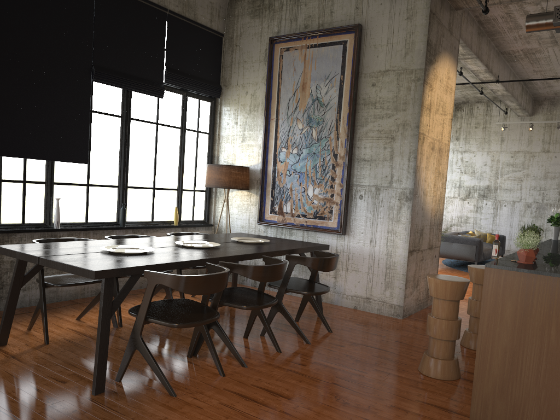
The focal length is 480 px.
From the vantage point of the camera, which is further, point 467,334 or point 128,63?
point 128,63

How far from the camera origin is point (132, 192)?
750cm

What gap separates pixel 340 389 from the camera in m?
4.30

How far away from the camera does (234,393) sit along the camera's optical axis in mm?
4056

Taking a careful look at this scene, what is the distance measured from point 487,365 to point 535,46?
9487 millimetres

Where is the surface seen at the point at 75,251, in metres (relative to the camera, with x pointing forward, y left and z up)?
(4.64, 1.96, -0.25)

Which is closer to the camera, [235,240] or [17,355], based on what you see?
[17,355]

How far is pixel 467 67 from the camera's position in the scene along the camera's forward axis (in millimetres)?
10628

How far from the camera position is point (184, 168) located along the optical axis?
833cm

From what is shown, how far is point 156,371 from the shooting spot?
3965mm

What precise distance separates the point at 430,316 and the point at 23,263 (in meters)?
4.04

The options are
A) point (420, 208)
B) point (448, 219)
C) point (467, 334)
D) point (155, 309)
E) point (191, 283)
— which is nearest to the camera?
point (191, 283)

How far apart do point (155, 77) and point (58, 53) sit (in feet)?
5.23

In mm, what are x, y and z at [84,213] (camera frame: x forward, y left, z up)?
(6867, 2770, 171)

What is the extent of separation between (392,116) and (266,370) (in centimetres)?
412

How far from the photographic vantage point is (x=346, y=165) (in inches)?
284

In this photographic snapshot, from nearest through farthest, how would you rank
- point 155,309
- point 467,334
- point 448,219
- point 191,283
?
1. point 191,283
2. point 155,309
3. point 467,334
4. point 448,219

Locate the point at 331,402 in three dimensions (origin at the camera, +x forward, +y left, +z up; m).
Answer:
(4.01, -0.42, -1.46)

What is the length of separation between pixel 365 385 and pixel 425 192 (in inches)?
144

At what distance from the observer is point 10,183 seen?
5993 millimetres

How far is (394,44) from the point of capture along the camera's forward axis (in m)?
6.89

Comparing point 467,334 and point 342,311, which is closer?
point 467,334

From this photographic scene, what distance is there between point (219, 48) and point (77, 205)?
152 inches
